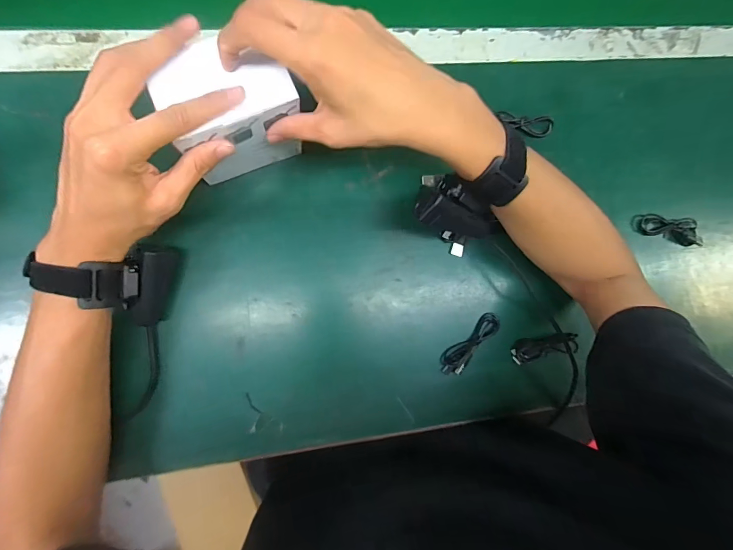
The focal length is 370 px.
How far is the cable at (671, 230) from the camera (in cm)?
44.5
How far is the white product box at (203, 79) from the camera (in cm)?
31.6
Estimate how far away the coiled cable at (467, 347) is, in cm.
40.2
